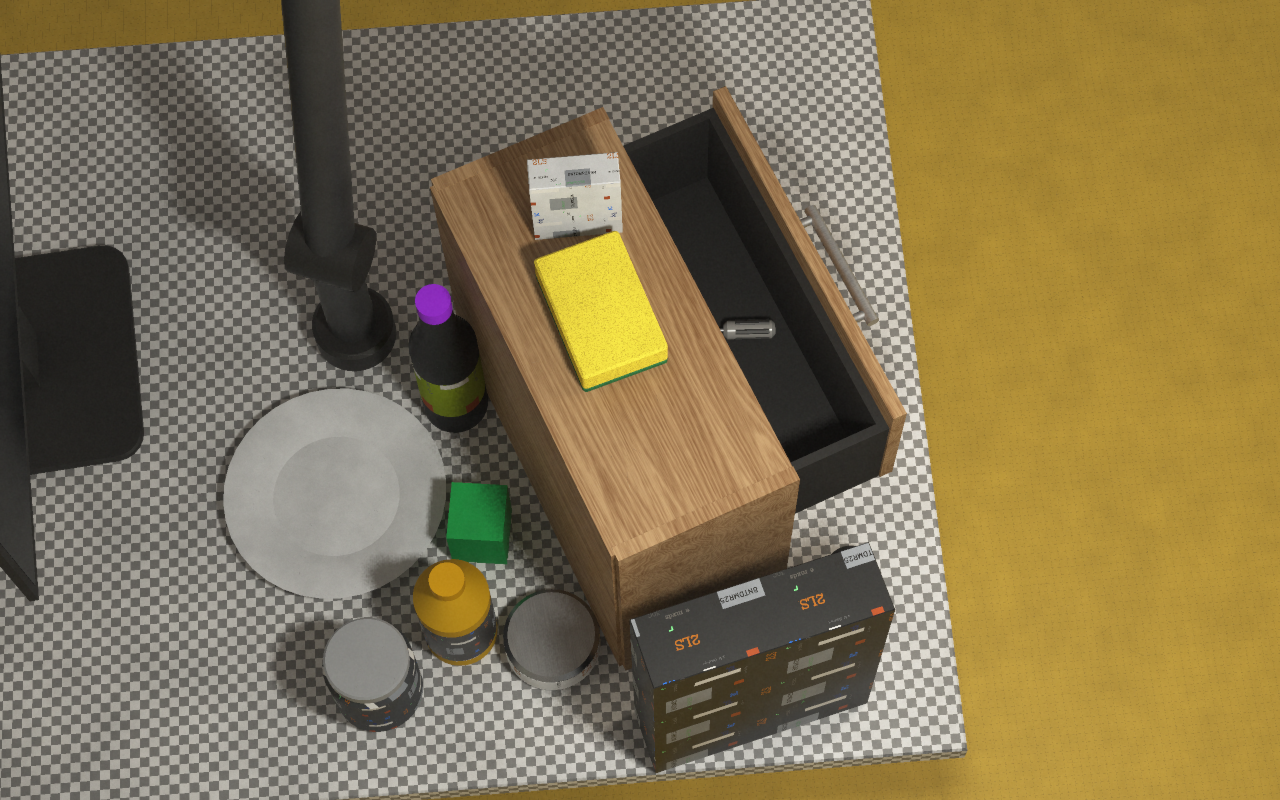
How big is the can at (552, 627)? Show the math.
True size ≈ 8.9 cm
Endpoints: (552, 589), (552, 689)
Size in pixels = 689 - 589 = 100 px
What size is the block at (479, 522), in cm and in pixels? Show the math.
True size ≈ 5.5 cm
Endpoints: (448, 520), (510, 525)
Size in pixels = sqrt((510 - 448)^2 + (525 - 520)^2) = 62 px
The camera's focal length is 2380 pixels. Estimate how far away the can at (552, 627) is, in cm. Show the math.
Depth = focal length * true size / size in pixels = 2380 * 8.9 / 100 = 211.8 cm
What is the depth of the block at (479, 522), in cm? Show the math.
Depth = focal length * true size / size in pixels = 2380 * 5.5 / 62 = 211.1 cm
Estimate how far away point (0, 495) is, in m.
1.937
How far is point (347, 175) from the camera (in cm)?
197.0
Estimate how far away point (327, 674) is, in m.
2.012
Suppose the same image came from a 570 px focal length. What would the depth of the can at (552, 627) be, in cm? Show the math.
Depth = focal length * true size / size in pixels = 570 * 8.9 / 100 = 50.7 cm
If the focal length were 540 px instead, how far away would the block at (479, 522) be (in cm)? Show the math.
Depth = focal length * true size / size in pixels = 540 * 5.5 / 62 = 47.9 cm
